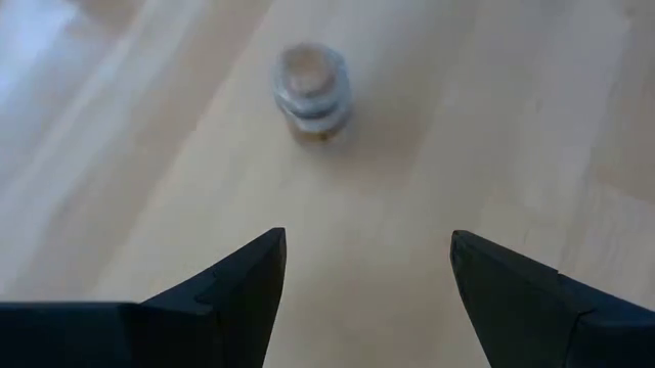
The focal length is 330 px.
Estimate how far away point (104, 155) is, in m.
0.219
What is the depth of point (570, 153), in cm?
19.5
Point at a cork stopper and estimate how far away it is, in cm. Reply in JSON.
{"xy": [308, 67], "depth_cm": 15.7}
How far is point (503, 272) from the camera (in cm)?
7.7
